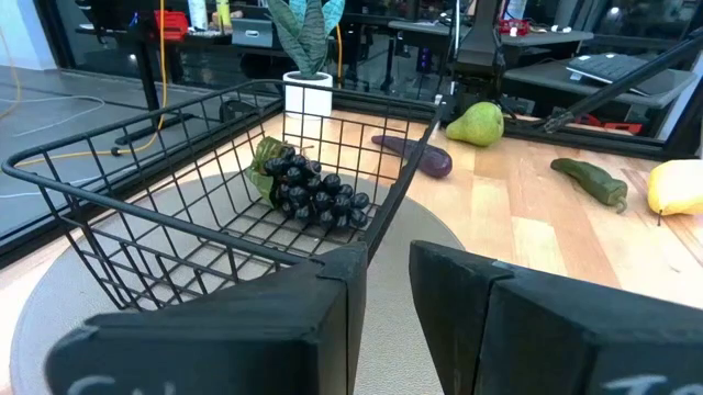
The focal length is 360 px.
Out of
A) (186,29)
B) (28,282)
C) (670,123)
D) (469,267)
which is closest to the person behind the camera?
(469,267)

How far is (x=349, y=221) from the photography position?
39.3 centimetres

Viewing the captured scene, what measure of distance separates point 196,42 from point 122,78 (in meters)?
1.906

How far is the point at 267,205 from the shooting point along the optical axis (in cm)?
43.3

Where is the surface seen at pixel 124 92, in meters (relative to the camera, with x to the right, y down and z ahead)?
(-2.232, -1.034, 3.416)

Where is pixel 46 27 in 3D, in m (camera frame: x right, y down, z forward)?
(-3.031, -1.686, 3.463)

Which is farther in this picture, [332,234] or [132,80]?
[132,80]

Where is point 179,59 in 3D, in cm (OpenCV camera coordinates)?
(-139.5, -111.2, 281.2)

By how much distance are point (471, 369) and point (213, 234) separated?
141 millimetres

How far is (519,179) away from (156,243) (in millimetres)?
515

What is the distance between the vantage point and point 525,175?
58.0 centimetres

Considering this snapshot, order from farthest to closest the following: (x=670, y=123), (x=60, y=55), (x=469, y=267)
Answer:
(x=60, y=55)
(x=670, y=123)
(x=469, y=267)

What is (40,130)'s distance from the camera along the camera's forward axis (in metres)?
2.542

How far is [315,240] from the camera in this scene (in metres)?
0.388

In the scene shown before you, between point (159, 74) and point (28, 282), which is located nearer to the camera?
point (28, 282)

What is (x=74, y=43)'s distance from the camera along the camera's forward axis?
3525 millimetres

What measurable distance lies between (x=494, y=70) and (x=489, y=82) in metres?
0.025

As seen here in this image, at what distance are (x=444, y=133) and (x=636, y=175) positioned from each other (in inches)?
13.46

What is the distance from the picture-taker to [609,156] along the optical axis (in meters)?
0.685

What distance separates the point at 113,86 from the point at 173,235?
410.5 cm

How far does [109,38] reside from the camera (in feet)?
8.172

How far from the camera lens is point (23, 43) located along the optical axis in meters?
3.343

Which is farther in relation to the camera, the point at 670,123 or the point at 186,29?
the point at 186,29
